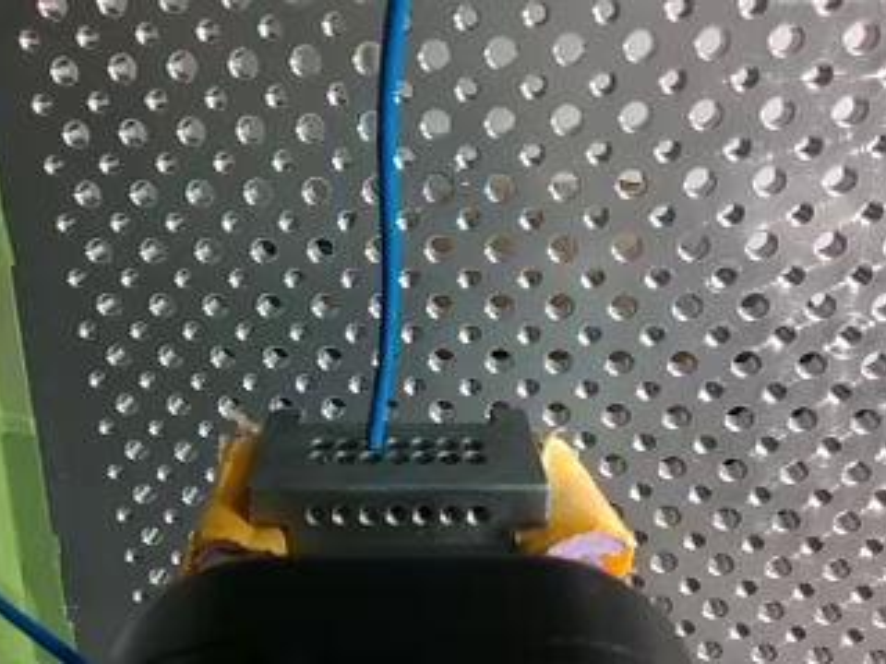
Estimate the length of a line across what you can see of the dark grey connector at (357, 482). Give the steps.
True span ≈ 4.1 cm
Endpoints: (250, 482), (546, 482)
Apparent span = 546 − 250 = 296 px
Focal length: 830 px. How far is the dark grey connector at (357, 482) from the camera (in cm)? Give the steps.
Distance from the camera = focal length × true span ÷ apparent span = 830 × 4.1 ÷ 296 = 11.5 cm
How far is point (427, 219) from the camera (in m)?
0.27
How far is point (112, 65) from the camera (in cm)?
26.8
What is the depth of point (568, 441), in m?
0.30
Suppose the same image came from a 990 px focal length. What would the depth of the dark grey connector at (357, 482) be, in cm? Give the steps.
Distance from the camera = focal length × true span ÷ apparent span = 990 × 4.1 ÷ 296 = 13.7 cm
